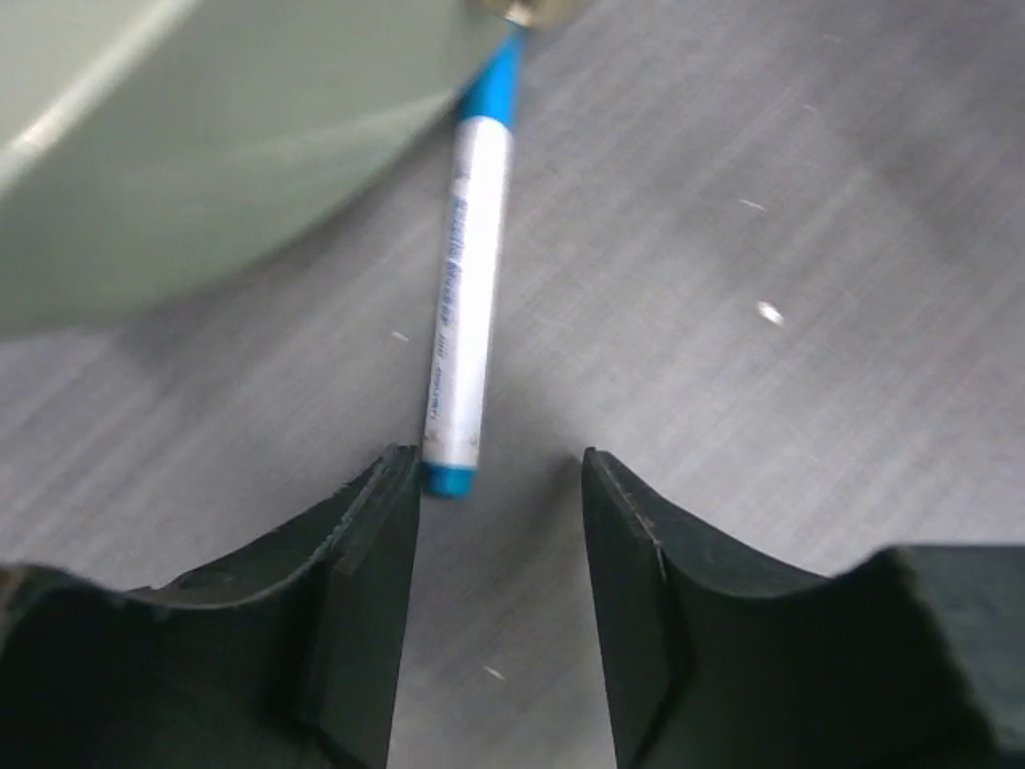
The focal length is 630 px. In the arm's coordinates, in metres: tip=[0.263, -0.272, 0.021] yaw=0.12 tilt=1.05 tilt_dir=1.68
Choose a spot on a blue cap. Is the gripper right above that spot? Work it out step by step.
Blue cap: pixel (494, 93)
Where the gripper would land: (499, 466)
Gap right in the image ≈ -0.002 m
Gap up in the image ≈ 0.091 m
Image right, in the arm's axes = (cos(yaw), sin(yaw)) = (cos(0.12), sin(0.12)) = (0.993, 0.120)
Image up, in the arm's axes = (-sin(yaw), cos(yaw)) = (-0.120, 0.993)
Move = gap right × image right + gap up × image up = -0.002 × (0.993, 0.120) + 0.091 × (-0.120, 0.993) = (-0.013, 0.090) m
Target = tip + move = (0.263, -0.272) + (-0.013, 0.090) = (0.250, -0.182) m
Distance to move = √((-0.013)² + 0.090²) = 0.091 m
Lined up (within 0.02 m)? 0.091 ≥ 0.02, so no
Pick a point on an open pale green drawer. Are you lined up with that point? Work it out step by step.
Open pale green drawer: pixel (192, 144)
Where the gripper would land: (499, 466)
Gap right in the image ≈ -0.042 m
Gap up in the image ≈ 0.038 m
Image right, in the arm's axes = (cos(yaw), sin(yaw)) = (cos(0.12), sin(0.12)) = (0.993, 0.120)
Image up, in the arm's axes = (-sin(yaw), cos(yaw)) = (-0.120, 0.993)
Move = gap right × image right + gap up × image up = -0.042 × (0.993, 0.120) + 0.038 × (-0.120, 0.993) = (-0.046, 0.033) m
Target = tip + move = (0.263, -0.272) + (-0.046, 0.033) = (0.217, -0.239) m
Distance to move = √((-0.046)² + 0.033²) = 0.057 m
Lined up (within 0.02 m)? 0.057 ≥ 0.02, so no
